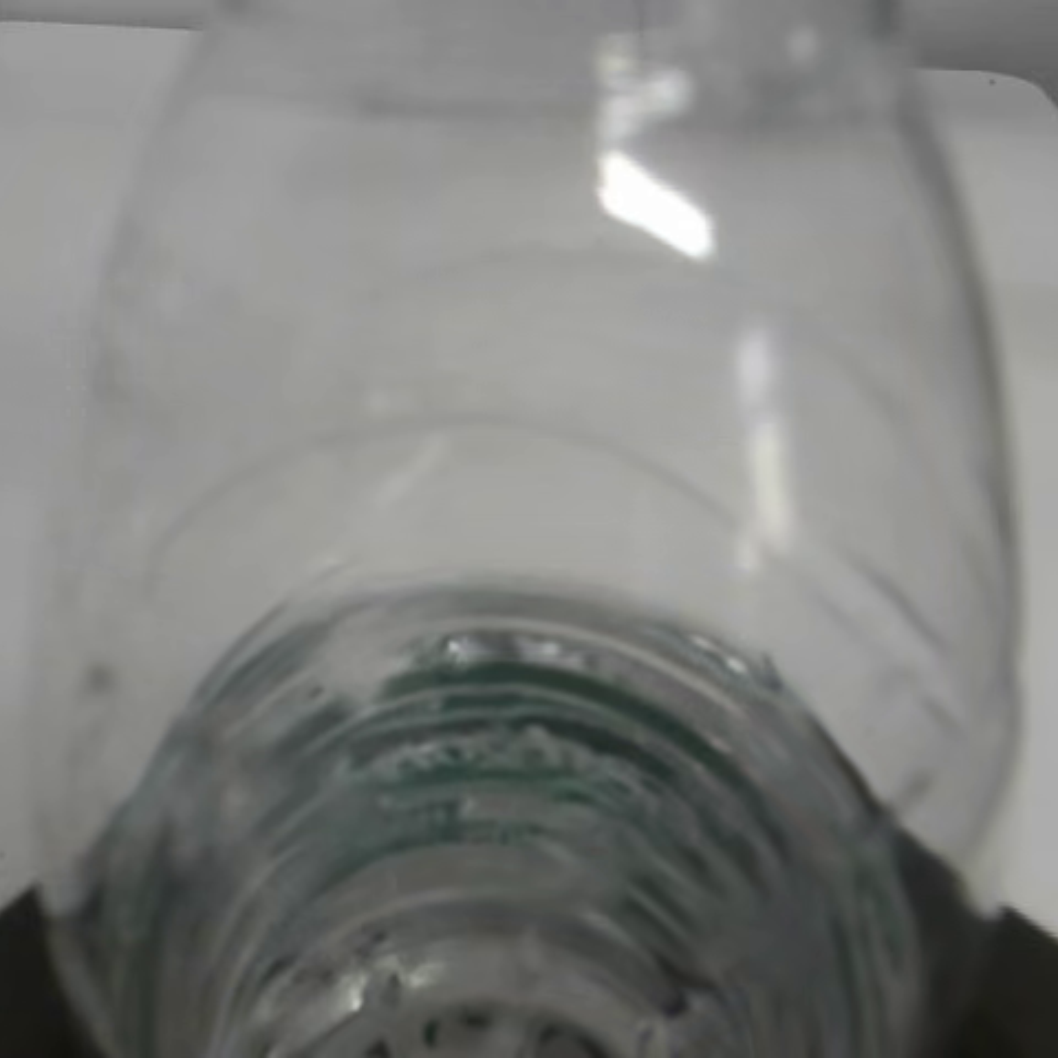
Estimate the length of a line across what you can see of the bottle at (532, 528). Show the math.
Physical size ≈ 21.9 cm
Edge pixels: (56, 528), (1010, 528)
Size in the image = 1010 − 56 = 954 px
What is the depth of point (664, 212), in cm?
38.3
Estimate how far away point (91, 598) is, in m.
0.233
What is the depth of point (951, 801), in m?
0.190
